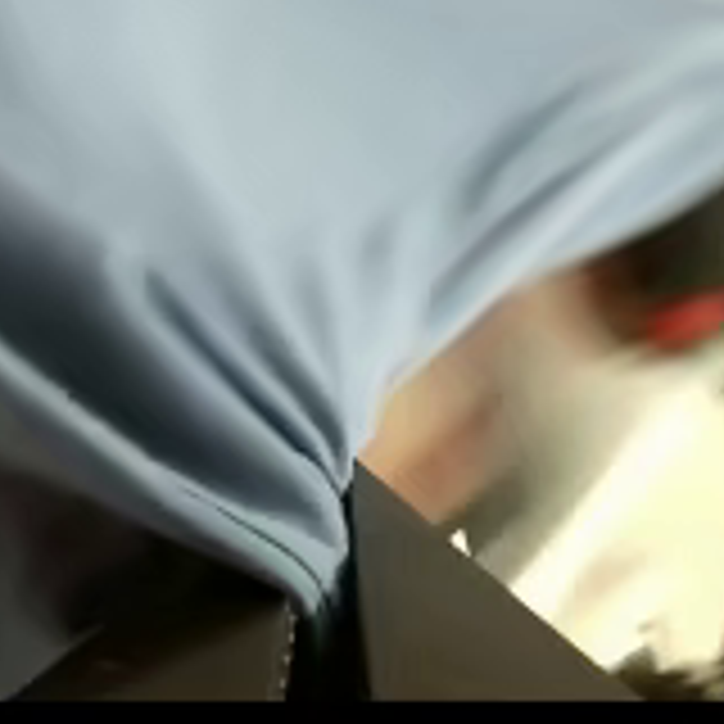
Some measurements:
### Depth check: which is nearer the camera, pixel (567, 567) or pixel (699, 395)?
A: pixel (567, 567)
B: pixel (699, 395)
A

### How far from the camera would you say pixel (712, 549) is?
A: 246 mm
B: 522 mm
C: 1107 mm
C

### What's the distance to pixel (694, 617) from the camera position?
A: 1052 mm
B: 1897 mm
A

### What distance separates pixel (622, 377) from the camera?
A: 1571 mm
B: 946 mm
B

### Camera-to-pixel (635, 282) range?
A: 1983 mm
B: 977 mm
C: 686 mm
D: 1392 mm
B

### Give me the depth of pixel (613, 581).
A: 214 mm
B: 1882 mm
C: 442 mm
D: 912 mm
D

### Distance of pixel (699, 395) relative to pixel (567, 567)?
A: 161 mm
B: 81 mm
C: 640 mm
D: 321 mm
D

